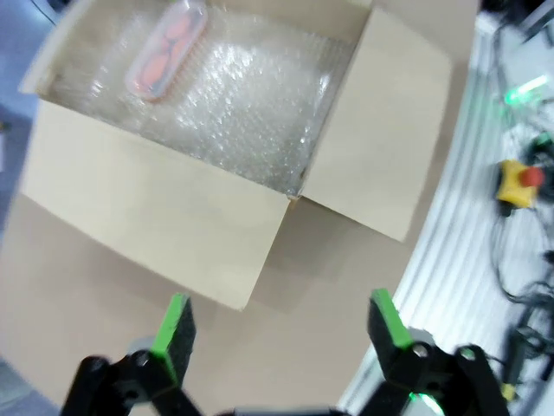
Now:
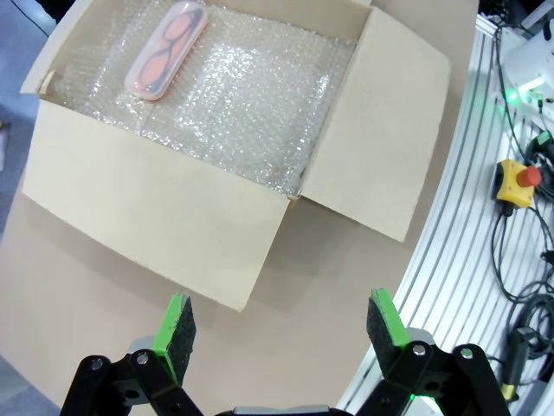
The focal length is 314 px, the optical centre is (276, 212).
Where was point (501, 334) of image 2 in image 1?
[501, 333]
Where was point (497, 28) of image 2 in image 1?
[495, 30]
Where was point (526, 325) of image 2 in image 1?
[525, 324]
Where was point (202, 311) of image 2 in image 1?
[202, 311]
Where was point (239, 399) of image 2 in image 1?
[239, 399]
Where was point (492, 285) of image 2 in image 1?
[490, 285]
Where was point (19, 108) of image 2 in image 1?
[19, 109]
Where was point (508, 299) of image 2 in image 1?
[507, 298]
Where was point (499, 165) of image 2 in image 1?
[499, 165]
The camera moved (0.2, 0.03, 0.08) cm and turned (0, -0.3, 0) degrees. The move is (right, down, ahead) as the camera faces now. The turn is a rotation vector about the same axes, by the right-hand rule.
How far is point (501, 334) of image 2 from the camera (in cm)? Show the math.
In image 1: (501, 333)
Lens distortion: too large to triangulate
Estimated depth ≈ 50.9 cm
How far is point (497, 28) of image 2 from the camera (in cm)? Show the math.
In image 1: (495, 30)
Lens distortion: too large to triangulate
Estimated depth ≈ 55.8 cm
